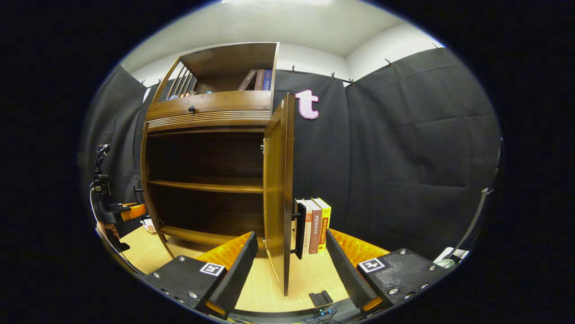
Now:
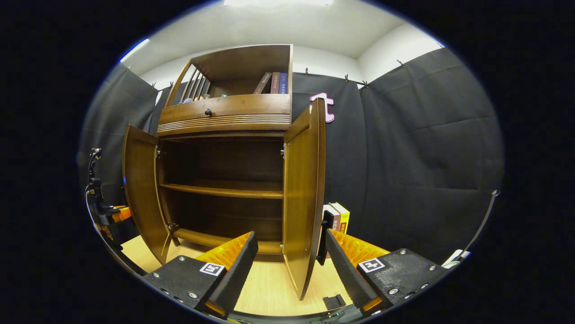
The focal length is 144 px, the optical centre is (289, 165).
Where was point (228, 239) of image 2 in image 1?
[213, 235]
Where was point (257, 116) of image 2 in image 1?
[238, 112]
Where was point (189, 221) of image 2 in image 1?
[176, 217]
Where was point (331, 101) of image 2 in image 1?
[316, 99]
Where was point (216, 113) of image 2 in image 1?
[200, 110]
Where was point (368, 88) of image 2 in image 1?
[354, 86]
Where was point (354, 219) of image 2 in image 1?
[338, 215]
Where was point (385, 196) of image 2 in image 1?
[368, 193]
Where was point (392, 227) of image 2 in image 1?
[377, 223]
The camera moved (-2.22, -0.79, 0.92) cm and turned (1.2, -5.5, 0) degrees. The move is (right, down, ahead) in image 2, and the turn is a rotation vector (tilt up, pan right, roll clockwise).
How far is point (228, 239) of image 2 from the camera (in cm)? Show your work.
Same point in image 1: (213, 235)
Lens distortion: too large to triangulate
Depth: about 55.7 cm
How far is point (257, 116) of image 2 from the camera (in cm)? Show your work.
Same point in image 1: (238, 112)
Lens distortion: too large to triangulate
Depth: about 43.9 cm
